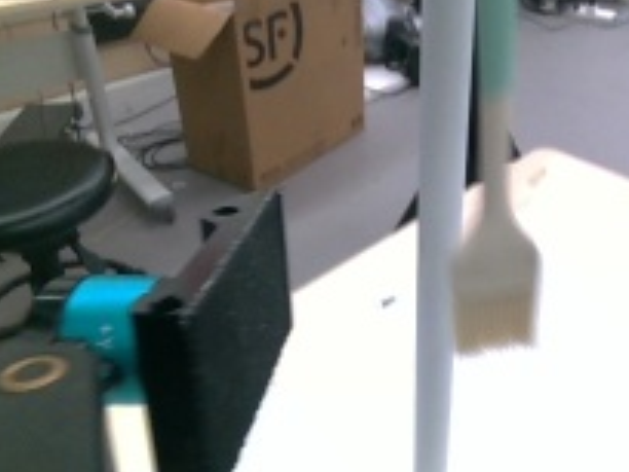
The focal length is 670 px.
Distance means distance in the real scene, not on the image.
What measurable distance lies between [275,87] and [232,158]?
0.791 ft

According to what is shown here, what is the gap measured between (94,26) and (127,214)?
101.0cm

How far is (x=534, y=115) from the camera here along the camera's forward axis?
7.592 feet

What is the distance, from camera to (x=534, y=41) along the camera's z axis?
294.6 cm

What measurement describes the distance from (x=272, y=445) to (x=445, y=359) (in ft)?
0.66

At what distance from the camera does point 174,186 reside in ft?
6.65

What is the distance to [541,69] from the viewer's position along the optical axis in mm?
2670

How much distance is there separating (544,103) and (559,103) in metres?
0.06

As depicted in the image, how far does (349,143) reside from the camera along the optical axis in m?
2.19

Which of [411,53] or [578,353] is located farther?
[411,53]

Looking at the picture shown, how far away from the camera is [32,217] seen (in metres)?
1.13

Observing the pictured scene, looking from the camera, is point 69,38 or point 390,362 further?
point 69,38

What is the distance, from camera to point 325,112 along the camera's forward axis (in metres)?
2.07

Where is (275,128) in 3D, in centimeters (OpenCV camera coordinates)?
(-10.1, -30.6, 191.9)

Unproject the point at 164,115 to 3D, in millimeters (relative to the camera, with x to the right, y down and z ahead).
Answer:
(-508, -422, 2427)

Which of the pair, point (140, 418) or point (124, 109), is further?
point (124, 109)

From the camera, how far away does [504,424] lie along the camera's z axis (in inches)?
18.25
